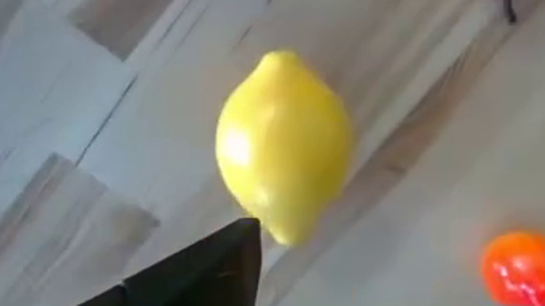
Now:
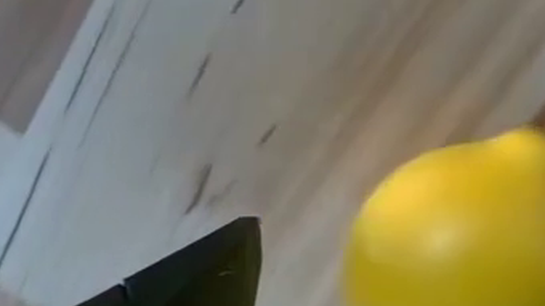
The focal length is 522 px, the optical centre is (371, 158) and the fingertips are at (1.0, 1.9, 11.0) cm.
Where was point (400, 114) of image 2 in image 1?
[360, 72]
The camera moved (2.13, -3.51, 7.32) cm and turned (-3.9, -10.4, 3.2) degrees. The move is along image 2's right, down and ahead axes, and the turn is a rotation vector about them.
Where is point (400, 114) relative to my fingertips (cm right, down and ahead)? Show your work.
Match in image 1: (360, 72)
Lens distortion: small
Corrected for the turn = (360, 72) rotated by (3.9, 10.4, -3.2) degrees = (450, 32)
Shift in y = 32 - 114 = -82 px
Pixels from centre = 32 - 158 = -126 px
Depth = (focal length * move down - pixels from centre * move ahead) / shift = (522 * (-3.51) - (-126) * 7.32) / (-82) = (-1832.22 - (-922.32)) / (-82) = -909.9 / (-82) = 11.1 cm
Right of the camera = (x - centre x) * depth / focal length = (400 - 371) * 11.1 / 522 = 0.6 cm
Down from the camera = (y - centre y) * depth / focal length = (114 - 158) * 11.1 / 522 = -0.9 cm
Offset = (right, down, depth) - fingertips = (0.6, -0.9, 11.1) - (1.0, 1.9, 11.0) = (-0.4, -2.8, 0.1) cm
Between the fingers? no
